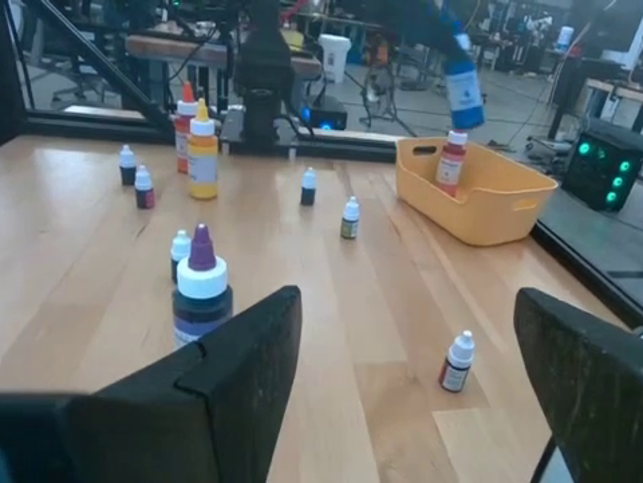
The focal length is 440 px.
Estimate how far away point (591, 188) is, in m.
3.139
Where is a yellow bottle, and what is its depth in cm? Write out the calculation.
Pixel: (202, 146)
Edges: (202, 99), (202, 199)
Apparent size = 199 - 99 = 100 px
Physical size ≈ 11.6 cm
Depth = focal length · physical size / apparent size = 440 · 11.6 / 100 = 51.0 cm
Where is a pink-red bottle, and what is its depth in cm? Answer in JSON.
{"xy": [453, 153], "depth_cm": 60.0}
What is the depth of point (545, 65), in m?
3.673
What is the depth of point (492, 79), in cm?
391.6
